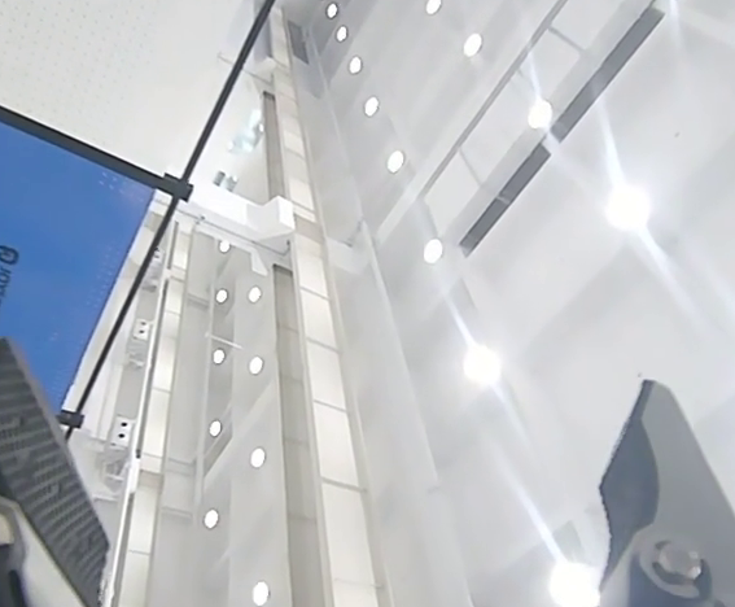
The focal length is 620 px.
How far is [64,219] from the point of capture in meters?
2.45

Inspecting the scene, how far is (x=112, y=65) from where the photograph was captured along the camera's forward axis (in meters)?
2.15

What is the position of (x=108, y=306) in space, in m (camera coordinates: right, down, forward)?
(-1.161, 0.010, 2.731)

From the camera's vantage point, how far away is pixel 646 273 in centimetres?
644.0

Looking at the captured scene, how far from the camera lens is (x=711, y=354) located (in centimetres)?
574.2

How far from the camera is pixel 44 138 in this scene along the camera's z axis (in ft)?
7.38

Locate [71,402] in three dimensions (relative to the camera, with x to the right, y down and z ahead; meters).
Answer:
(-1.497, 0.497, 3.030)

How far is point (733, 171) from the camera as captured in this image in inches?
241.07

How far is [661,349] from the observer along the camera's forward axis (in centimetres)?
607.1

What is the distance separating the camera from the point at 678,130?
6653 mm

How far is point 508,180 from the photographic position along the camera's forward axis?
8.31 metres

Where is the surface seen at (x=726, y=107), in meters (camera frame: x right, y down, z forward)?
(3.526, -1.934, 6.335)
